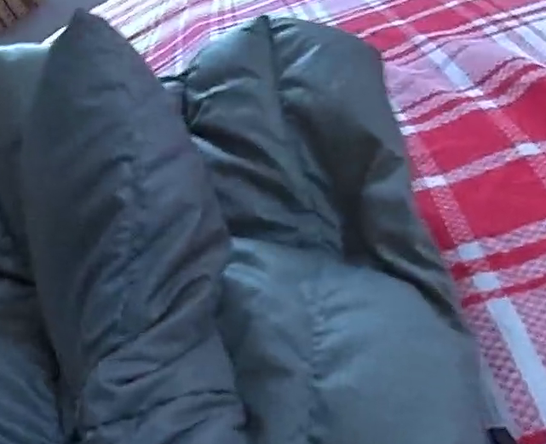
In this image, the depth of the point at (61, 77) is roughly 125 millimeters.
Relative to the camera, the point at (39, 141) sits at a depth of 123 millimeters.
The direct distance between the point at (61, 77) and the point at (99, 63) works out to 10 millimeters.
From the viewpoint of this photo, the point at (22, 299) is 140 millimeters away.
